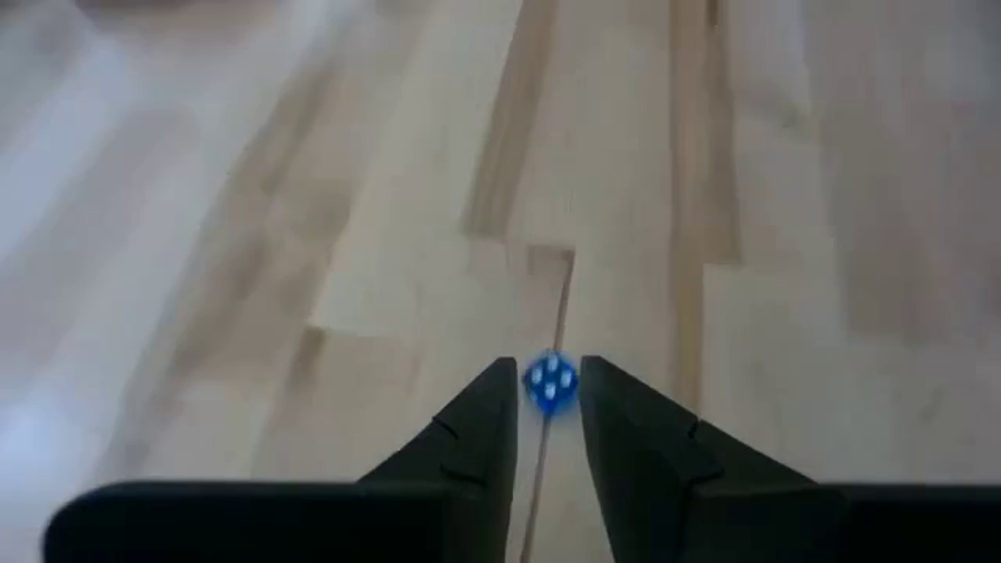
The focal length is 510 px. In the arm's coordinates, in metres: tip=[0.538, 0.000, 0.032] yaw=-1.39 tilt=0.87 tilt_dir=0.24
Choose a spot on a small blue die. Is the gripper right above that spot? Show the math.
Small blue die: pixel (551, 376)
Where the gripper would land: (551, 430)
Gap right in the image ≈ 0.001 m
Gap up in the image ≈ 0.015 m
Image right, in the arm's axes = (cos(yaw), sin(yaw)) = (cos(-1.39), sin(-1.39)) = (0.180, -0.984)
Image up, in the arm's axes = (-sin(yaw), cos(yaw)) = (0.984, 0.180)
Move = gap right * image right + gap up * image up = 0.001 * (0.180, -0.984) + 0.015 * (0.984, 0.180) = (0.015, 0.002) m
Target = tip + move = (0.538, 0.000) + (0.015, 0.002) = (0.553, 0.002) m
Length of the move = sqrt(0.015^2 + 0.002^2) = 0.015 m
Lined up (within 0.02 m)? 0.015 < 0.02, so yes
